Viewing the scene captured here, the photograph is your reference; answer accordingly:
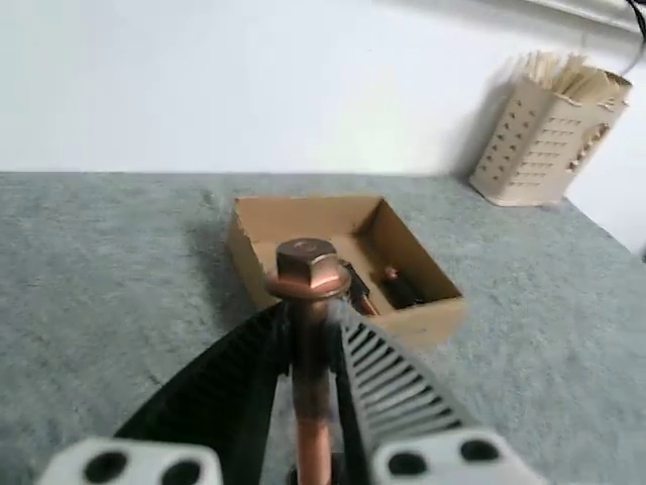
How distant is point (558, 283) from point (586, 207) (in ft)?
1.262

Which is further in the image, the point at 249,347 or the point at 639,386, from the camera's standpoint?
the point at 639,386

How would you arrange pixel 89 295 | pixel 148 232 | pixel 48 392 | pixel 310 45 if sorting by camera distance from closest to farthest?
pixel 48 392 → pixel 89 295 → pixel 148 232 → pixel 310 45

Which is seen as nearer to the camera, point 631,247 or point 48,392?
point 48,392

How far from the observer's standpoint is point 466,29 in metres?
0.499

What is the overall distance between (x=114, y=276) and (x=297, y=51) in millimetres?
268

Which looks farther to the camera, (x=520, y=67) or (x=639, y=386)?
(x=520, y=67)

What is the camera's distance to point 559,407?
358mm

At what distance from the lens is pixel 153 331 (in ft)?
1.046

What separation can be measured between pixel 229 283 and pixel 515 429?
0.243 metres

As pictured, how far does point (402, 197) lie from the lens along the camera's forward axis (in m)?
0.558

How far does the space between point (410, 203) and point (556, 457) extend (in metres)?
0.310

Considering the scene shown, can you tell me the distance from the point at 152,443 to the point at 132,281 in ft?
0.969

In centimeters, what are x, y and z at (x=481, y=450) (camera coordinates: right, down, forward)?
(2.7, 3.5, 7.6)

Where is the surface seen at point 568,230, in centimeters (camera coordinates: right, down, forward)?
(32.1, -1.4, 59.6)

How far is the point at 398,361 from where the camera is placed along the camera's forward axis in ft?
0.332

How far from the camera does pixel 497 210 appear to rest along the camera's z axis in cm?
59.0

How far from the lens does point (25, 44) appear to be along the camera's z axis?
35.6cm

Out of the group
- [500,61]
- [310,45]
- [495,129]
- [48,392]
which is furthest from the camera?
[495,129]

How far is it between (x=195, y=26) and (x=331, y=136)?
7.42 inches

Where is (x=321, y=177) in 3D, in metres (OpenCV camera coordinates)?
(-0.001, -0.078, 0.548)

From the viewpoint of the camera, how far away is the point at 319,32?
0.439 meters

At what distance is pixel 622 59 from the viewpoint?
2.033 feet
